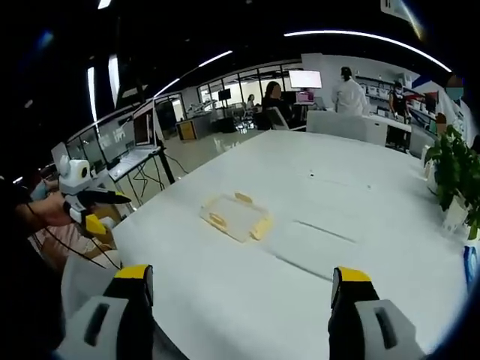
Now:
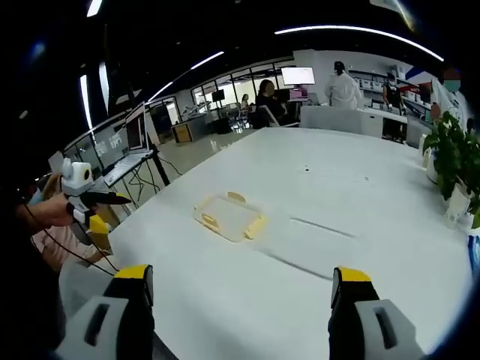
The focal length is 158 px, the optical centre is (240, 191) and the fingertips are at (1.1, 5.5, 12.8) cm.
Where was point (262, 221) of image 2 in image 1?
[268, 223]
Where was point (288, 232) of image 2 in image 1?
[292, 235]
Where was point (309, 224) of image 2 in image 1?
[312, 228]
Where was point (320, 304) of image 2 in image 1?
[321, 305]
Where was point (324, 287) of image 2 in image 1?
[325, 288]
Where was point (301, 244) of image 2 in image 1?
[305, 247]
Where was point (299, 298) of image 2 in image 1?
[302, 298]
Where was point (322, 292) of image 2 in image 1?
[323, 292]
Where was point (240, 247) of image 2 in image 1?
[246, 247]
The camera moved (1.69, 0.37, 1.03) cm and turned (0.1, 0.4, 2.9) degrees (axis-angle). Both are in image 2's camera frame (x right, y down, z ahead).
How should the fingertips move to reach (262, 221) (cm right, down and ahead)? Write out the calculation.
In image 1: (268, 223)
Lens distortion: small
Without the rotation = (268, 223) rotated by (-0.1, -0.4, -2.9) degrees = (268, 222)
Disparity in x = 268 - 262 = 6 px, too small to triangulate
Depth by eye: about 35.1 cm
Right of the camera: about 4.8 cm
Down from the camera: about 6.8 cm
From the fingertips = (right, down, depth) - fingertips = (4.8, 6.8, 35.1) - (1.1, 5.5, 12.8) = (3.7, 1.3, 22.3) cm
Between the fingers? no
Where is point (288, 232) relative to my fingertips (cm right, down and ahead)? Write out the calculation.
In image 1: (292, 235)
Lens distortion: small
Without the rotation = (292, 235) rotated by (-0.1, -0.4, -2.9) degrees = (293, 233)
Disparity in x = 293 - 288 = 5 px, too small to triangulate
Depth by eye: about 30.8 cm
Right of the camera: about 9.8 cm
Down from the camera: about 8.5 cm
From the fingertips = (right, down, depth) - fingertips = (9.8, 8.5, 30.8) - (1.1, 5.5, 12.8) = (8.7, 3.0, 18.0) cm
Between the fingers? no
